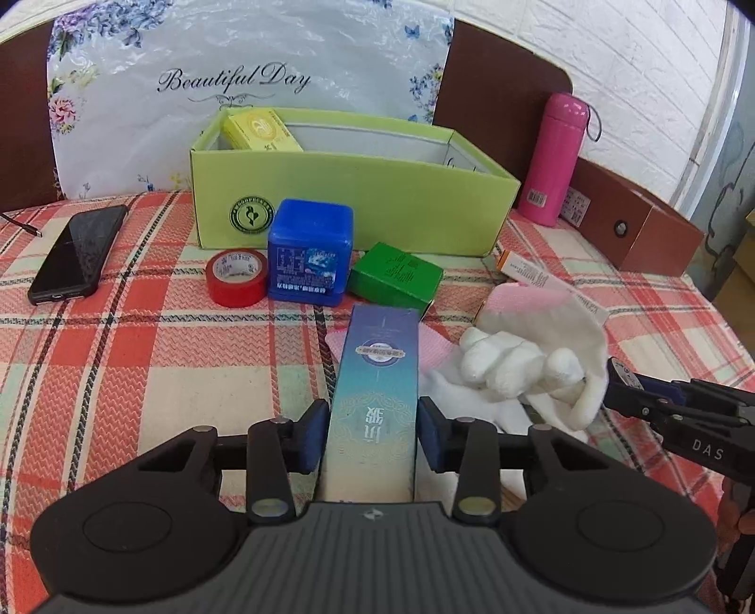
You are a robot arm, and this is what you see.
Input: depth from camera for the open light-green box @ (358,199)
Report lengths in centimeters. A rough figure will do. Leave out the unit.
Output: 27
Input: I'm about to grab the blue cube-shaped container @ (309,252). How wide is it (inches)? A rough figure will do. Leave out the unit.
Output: 2
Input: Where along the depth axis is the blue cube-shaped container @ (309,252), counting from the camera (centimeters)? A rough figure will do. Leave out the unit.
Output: 22
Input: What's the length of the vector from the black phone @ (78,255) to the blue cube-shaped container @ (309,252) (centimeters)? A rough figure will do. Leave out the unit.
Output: 22
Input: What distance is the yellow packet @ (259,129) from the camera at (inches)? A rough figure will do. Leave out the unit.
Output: 12
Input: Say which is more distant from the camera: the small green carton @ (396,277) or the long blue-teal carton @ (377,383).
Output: small green carton
